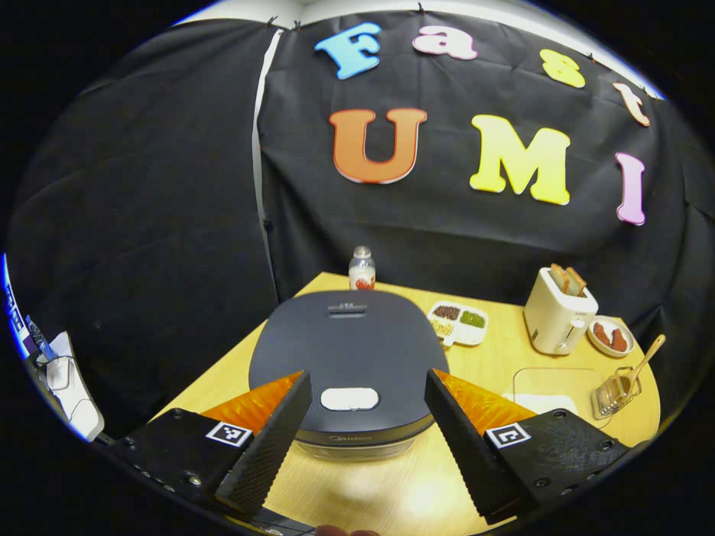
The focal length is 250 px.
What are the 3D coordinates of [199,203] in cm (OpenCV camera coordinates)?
(-52.0, -24.1, 65.3)

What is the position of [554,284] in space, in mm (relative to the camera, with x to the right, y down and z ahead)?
(431, 38, 409)

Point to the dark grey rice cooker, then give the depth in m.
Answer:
[349, 339], 0.238 m

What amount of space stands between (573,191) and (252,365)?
0.895m

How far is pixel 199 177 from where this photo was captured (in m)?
0.618

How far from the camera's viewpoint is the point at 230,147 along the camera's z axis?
0.665 metres

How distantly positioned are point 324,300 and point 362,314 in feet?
0.204

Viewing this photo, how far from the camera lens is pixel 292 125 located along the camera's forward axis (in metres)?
0.704

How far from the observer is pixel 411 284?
2.596ft

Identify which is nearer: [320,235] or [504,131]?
[504,131]

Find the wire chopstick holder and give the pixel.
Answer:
(615, 394)

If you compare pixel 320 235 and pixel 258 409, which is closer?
pixel 258 409

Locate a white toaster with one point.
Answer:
[559,319]

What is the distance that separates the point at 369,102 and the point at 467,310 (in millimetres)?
786

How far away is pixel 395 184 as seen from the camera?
27.75 inches

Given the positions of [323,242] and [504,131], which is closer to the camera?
[504,131]

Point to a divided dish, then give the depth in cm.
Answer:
[457, 322], 52.4 cm

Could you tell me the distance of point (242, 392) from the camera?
13.31 inches

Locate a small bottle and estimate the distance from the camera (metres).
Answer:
(362, 268), 0.531 metres

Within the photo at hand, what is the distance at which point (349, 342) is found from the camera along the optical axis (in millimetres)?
234

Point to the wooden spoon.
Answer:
(648, 355)

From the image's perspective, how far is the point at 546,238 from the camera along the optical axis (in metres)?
0.583

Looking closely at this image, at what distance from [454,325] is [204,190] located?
33.93 inches
